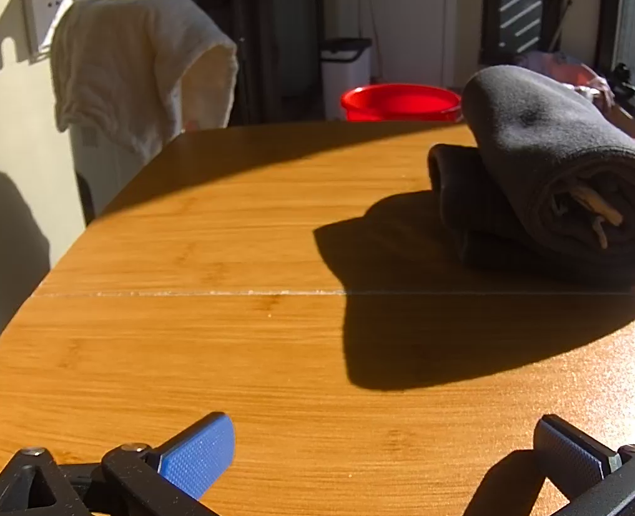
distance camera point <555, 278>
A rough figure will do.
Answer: 21 cm
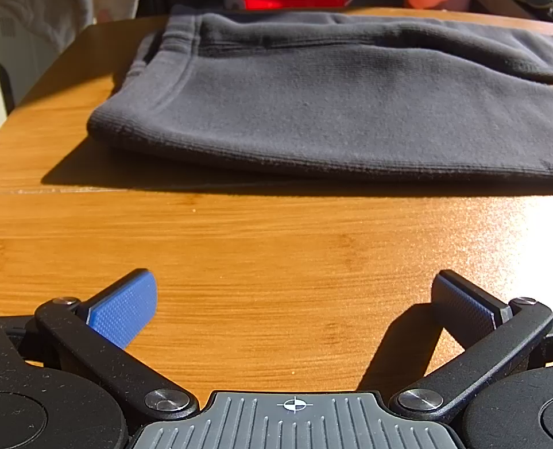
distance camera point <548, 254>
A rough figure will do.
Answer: 16 cm
